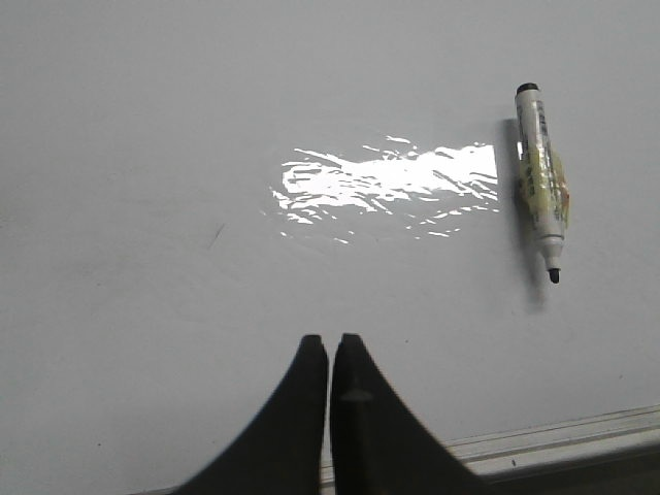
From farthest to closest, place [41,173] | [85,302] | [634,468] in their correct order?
[41,173]
[85,302]
[634,468]

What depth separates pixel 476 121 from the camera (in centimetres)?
33.9

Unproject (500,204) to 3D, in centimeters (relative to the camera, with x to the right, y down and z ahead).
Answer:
(10.5, -1.4, 31.4)

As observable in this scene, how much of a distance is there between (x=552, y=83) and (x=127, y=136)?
285mm

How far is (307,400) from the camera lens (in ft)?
0.274

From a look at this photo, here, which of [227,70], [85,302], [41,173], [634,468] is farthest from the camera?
[227,70]

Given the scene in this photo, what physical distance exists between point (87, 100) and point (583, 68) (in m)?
0.335

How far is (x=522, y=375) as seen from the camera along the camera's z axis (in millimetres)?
270

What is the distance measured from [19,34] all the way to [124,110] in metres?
0.090

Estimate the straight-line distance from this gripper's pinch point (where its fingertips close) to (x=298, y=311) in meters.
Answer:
0.162

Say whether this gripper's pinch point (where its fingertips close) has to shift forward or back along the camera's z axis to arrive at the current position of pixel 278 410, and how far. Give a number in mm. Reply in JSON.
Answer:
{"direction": "back", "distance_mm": 36}

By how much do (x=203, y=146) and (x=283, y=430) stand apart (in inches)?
10.31

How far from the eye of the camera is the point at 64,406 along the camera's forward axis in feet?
0.820

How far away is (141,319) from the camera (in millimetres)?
269

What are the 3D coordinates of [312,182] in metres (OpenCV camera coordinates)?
(-0.011, -0.028, 0.311)

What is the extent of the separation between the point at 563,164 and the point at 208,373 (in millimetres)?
251

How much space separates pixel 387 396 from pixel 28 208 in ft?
0.896

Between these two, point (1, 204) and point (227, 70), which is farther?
point (227, 70)

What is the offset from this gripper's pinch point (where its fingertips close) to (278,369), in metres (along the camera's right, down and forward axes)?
(-0.026, 0.041, 0.148)

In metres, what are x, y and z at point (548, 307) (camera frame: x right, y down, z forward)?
(0.122, 0.045, 0.288)

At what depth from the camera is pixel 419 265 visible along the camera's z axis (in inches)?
11.54

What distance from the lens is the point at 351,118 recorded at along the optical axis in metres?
0.332

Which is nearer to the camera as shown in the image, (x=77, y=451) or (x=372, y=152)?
(x=77, y=451)

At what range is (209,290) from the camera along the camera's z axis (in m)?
0.278

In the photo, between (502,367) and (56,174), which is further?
(56,174)

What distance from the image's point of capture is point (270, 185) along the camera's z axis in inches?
12.11

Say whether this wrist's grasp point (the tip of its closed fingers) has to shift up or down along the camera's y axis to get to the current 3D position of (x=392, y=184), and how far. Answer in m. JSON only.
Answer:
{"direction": "up", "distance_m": 0.060}
